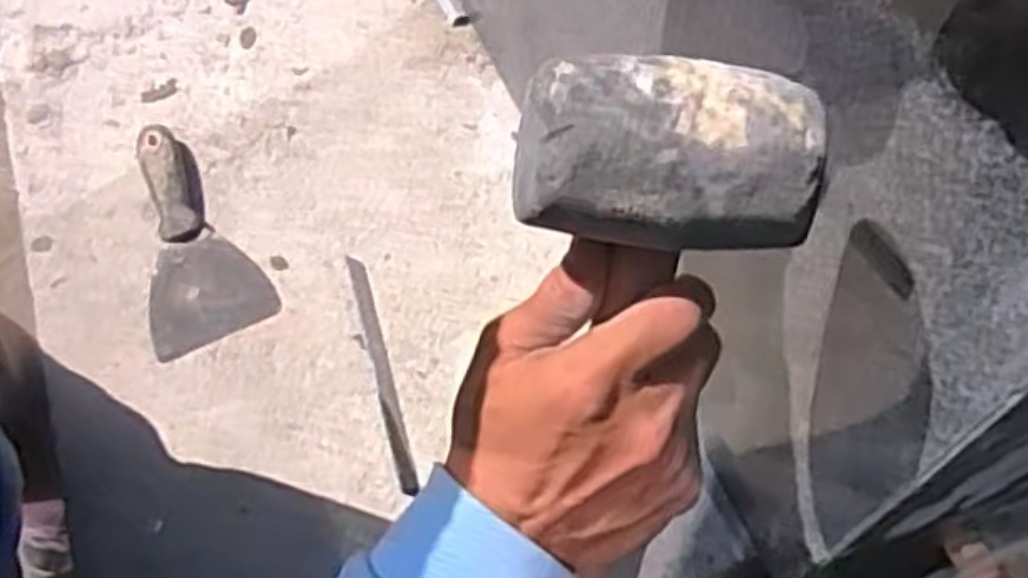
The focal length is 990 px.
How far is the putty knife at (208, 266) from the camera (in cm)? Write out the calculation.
Opposite edges: (139, 133), (230, 336)
True span across the line of sight: about 17.6 cm
Apparent span = sqrt((230 - 139)^2 + (336 - 133)^2) = 222 px
Distance = focal length * true span / apparent span = 990 * 17.6 / 222 = 78.5 cm
